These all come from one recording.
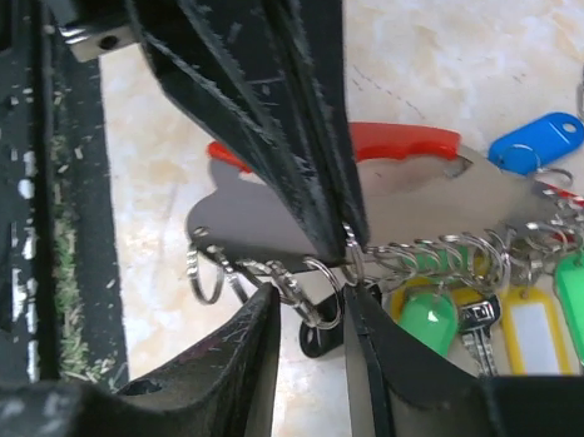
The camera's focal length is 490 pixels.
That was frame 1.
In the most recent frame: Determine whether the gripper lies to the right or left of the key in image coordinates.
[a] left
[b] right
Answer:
a
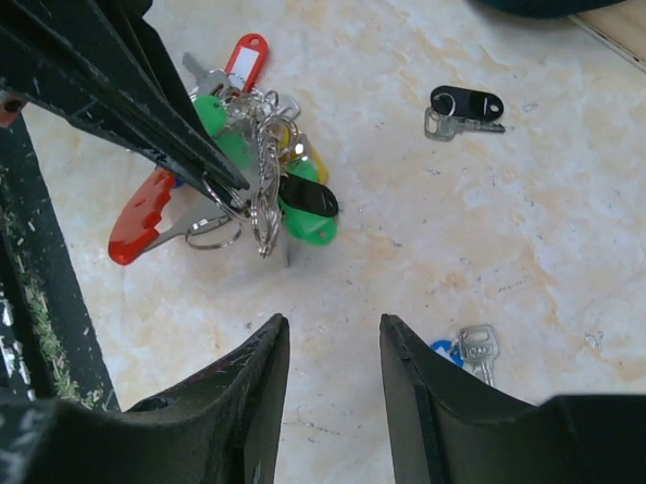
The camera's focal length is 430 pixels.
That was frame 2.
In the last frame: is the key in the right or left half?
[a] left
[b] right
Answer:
b
